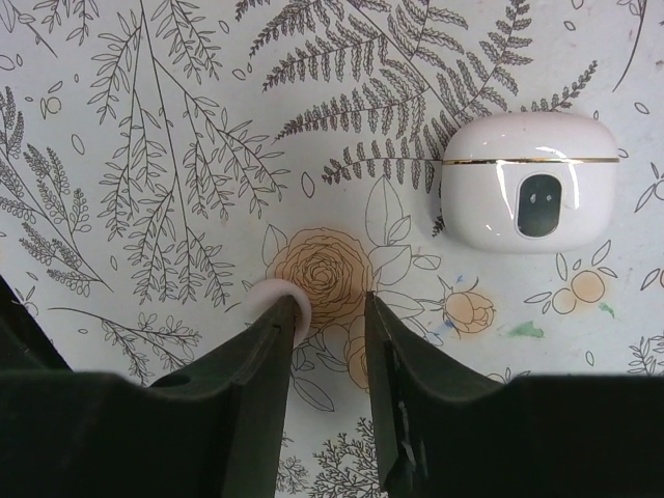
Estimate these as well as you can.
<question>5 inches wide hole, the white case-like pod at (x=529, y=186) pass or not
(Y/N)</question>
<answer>Y.</answer>
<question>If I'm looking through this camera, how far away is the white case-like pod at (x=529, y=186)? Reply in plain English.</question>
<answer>The white case-like pod at (x=529, y=186) appears at a camera distance of 4.8 inches.</answer>
